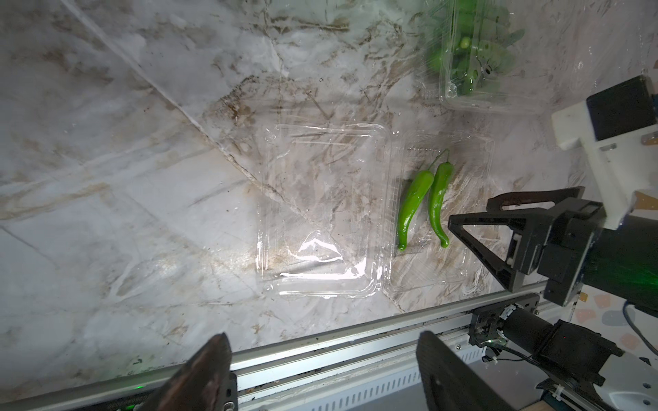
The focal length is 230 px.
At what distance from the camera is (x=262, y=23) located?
0.672ft

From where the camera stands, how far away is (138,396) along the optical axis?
232 millimetres

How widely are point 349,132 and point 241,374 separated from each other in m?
0.294

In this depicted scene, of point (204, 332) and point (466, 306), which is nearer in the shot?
point (204, 332)

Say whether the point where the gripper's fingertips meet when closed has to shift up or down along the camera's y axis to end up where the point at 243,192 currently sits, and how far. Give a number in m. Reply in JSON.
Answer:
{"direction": "up", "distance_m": 0.069}

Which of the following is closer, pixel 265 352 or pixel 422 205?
pixel 265 352

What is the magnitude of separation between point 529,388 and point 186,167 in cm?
90.6

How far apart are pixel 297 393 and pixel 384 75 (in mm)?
389

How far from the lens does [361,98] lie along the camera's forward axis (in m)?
0.255

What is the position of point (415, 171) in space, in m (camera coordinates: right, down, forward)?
(0.120, -0.051, 0.306)

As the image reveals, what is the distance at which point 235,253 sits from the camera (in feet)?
0.789

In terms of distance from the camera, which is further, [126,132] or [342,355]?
[342,355]

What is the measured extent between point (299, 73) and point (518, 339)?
21.68 inches

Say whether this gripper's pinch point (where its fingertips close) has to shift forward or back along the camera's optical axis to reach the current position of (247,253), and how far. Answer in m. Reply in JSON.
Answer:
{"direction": "forward", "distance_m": 0.150}

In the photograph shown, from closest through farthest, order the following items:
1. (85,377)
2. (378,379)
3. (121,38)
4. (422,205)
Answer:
(121,38)
(85,377)
(422,205)
(378,379)

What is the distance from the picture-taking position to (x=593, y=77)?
0.407m

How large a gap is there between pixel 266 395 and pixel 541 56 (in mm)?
597

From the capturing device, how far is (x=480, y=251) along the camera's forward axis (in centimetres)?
22.4

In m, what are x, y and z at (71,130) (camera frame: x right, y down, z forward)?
(-0.192, -0.058, 0.174)

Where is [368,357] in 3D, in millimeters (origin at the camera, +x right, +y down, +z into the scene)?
(65, 205, 350)

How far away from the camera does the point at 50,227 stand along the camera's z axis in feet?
0.598

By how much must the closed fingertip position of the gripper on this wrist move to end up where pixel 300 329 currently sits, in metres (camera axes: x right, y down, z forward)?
(-0.031, 0.088, 0.197)

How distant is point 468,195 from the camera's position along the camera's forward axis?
35.3 cm

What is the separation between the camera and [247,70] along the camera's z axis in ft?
0.684

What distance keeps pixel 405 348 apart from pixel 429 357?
34.5cm

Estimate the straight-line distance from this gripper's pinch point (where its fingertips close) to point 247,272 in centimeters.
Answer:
17.6

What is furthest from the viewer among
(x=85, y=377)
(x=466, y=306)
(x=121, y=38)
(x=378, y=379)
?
(x=466, y=306)
